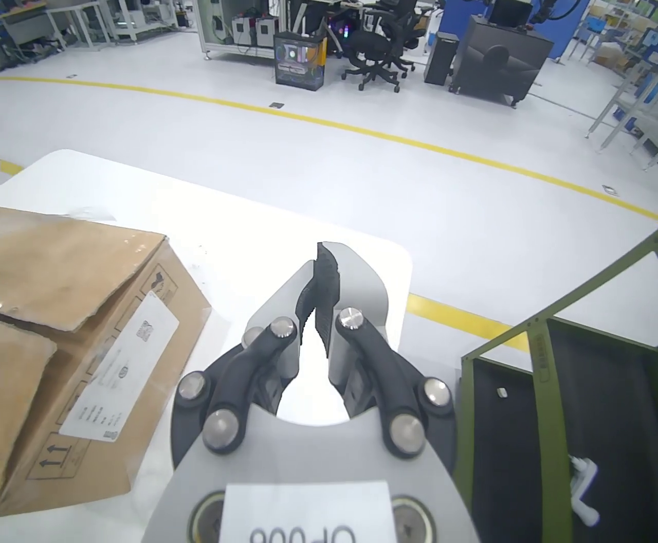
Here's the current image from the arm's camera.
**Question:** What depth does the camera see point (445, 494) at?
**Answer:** approximately 4.8 centimetres

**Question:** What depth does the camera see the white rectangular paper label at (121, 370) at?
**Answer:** approximately 22.4 centimetres

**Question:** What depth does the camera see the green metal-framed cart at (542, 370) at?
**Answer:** approximately 52.0 centimetres

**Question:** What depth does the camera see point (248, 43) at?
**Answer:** approximately 272.8 centimetres

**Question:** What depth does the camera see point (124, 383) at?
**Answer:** approximately 23.1 centimetres

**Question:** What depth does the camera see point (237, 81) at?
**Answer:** approximately 255.5 centimetres

